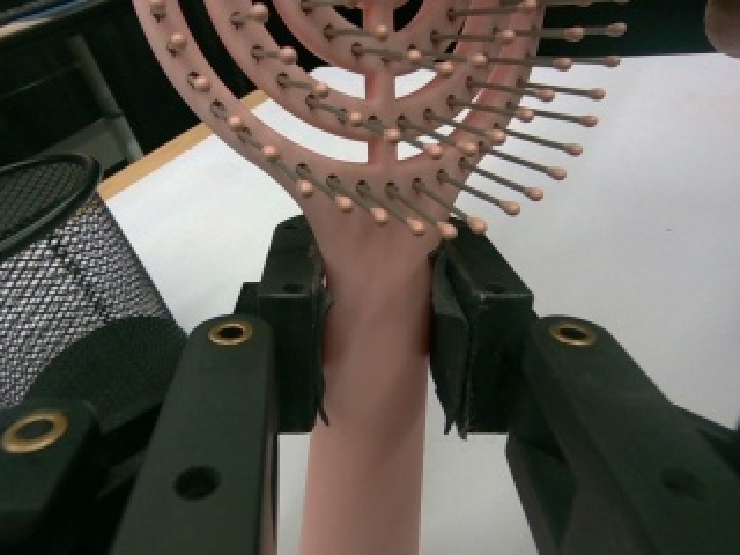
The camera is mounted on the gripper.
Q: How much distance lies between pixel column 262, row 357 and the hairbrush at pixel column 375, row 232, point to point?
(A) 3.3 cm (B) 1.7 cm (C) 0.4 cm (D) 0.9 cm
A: A
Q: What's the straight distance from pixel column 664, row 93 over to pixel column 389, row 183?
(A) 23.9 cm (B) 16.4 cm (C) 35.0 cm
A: C
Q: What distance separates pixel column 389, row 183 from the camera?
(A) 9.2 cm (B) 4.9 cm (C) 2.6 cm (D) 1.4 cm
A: A
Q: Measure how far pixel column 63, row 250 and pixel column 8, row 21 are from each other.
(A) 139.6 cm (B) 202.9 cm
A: A
